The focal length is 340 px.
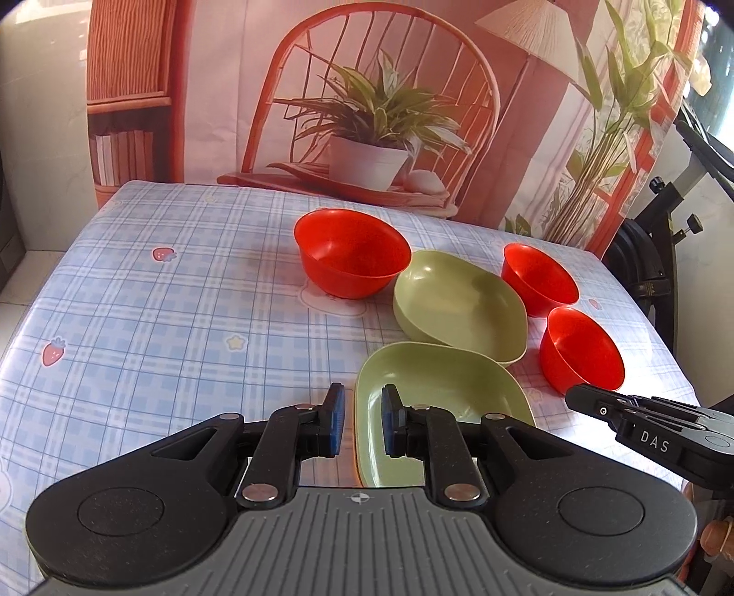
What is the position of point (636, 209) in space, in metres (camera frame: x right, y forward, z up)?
(0.841, 0.755, 0.304)

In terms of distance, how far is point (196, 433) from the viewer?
0.079 meters

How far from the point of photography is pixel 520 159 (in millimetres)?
590

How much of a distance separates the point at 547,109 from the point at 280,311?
0.608m

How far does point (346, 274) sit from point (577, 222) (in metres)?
0.711

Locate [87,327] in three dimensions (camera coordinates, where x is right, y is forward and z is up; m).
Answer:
(-0.245, 0.238, -0.016)

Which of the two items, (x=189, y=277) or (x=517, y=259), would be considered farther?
(x=517, y=259)

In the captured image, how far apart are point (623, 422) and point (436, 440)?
0.154m

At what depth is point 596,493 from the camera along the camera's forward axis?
4.9 centimetres

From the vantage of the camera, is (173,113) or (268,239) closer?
(268,239)

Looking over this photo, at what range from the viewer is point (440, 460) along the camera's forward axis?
0.071 m

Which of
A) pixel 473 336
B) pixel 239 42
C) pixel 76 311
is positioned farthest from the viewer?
pixel 239 42

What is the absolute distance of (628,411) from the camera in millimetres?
151

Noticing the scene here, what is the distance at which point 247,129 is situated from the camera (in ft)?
1.608

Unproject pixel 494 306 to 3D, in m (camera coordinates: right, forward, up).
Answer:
(0.157, 0.381, 0.003)

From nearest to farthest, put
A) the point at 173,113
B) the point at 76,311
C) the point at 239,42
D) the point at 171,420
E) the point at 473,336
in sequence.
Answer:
the point at 171,420
the point at 76,311
the point at 473,336
the point at 239,42
the point at 173,113

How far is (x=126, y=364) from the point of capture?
0.227 m

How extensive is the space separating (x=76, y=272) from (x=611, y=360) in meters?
0.607

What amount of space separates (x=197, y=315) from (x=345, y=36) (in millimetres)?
446

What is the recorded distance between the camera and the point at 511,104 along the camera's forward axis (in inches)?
19.56

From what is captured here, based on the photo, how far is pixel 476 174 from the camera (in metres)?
0.616

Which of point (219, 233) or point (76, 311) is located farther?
point (219, 233)

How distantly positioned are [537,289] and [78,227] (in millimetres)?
1346
